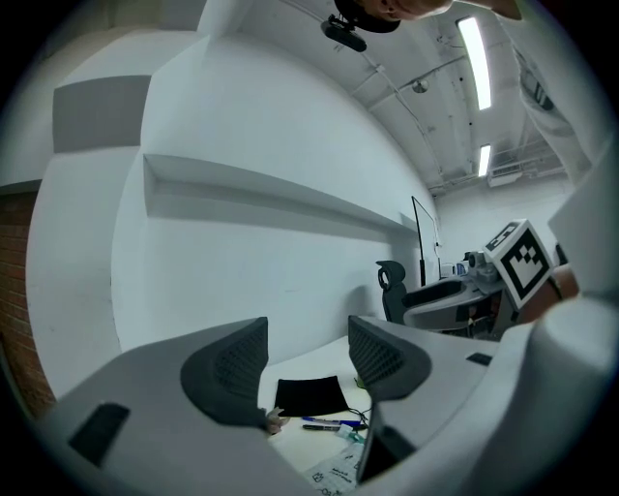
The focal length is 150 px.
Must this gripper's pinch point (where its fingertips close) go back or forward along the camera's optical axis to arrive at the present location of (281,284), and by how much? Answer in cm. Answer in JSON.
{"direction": "forward", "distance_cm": 51.8}

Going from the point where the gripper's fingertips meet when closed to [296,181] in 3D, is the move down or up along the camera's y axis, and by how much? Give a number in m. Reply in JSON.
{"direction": "up", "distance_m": 0.313}

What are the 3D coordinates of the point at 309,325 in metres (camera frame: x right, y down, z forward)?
(0.008, 0.389, 0.673)

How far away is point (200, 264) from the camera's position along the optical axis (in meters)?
0.450

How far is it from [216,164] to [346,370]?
2.751 feet

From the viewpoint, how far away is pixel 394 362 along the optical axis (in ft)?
0.157

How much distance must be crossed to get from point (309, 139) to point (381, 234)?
989 millimetres

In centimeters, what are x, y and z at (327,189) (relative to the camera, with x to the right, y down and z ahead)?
(9.0, -27.0, 65.6)

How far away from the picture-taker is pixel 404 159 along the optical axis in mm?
1957

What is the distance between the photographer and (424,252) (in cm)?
107.4

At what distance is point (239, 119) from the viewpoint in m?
0.434

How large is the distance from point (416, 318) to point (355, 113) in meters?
1.769

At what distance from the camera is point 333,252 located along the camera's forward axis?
33.09 inches

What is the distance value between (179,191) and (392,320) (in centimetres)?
102.9

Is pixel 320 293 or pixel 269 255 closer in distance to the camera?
pixel 269 255

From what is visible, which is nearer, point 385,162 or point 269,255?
point 269,255

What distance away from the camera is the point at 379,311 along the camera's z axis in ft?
3.486

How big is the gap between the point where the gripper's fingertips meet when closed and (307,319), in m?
0.635

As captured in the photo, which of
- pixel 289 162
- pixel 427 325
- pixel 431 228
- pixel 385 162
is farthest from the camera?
pixel 431 228

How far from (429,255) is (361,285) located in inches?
36.96

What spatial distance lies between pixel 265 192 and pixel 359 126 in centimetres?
121.0

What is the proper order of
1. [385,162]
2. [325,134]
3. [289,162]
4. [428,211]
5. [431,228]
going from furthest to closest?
[428,211], [431,228], [385,162], [325,134], [289,162]

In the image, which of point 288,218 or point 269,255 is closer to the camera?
point 269,255

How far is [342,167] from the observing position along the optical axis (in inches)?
30.37

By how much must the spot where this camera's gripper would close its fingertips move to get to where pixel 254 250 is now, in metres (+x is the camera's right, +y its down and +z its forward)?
(-0.228, -0.038, 0.469)

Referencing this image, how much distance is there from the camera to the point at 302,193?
638 mm

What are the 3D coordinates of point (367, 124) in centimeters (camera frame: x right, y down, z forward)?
(63.8, -132.9, 124.8)
